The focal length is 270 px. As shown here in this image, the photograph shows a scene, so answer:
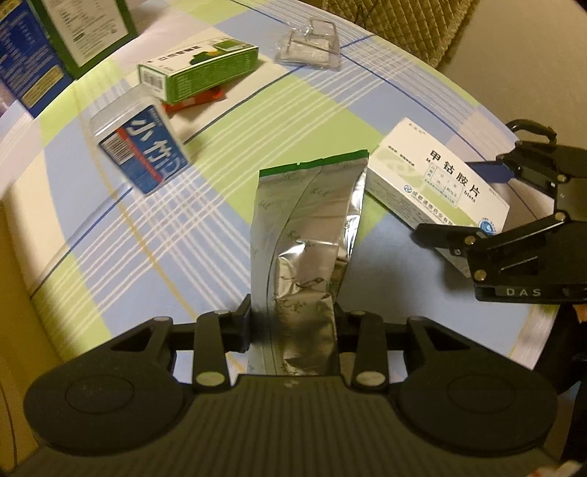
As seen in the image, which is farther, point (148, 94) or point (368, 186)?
point (368, 186)

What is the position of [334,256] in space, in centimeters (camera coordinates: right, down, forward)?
(1.8, 0.9, 11.1)

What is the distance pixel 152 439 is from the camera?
3.7cm

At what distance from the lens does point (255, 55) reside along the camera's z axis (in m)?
0.240

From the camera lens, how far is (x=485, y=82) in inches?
21.52

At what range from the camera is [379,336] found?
8.0cm

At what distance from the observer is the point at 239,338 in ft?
0.321

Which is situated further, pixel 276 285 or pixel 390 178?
pixel 390 178

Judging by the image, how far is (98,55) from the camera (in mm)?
268

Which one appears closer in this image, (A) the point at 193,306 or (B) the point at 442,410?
(B) the point at 442,410

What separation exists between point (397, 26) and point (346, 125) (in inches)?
24.32

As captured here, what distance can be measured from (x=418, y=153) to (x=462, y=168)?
0.132ft

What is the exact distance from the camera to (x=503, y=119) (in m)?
0.585

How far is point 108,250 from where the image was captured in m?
0.193

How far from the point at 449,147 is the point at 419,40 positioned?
1.856 feet

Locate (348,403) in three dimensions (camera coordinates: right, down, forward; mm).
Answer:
(13, 38, 52)

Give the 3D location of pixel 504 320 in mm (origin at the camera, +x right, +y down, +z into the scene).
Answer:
(184, 74, 174)

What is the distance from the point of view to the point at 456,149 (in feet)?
0.746

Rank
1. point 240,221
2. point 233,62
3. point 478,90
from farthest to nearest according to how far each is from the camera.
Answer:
point 478,90, point 233,62, point 240,221

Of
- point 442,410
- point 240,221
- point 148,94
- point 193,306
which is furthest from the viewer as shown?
point 240,221

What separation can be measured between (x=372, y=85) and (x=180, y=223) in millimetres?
237

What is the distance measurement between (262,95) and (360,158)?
0.157 metres

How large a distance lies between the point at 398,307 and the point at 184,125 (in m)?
0.243
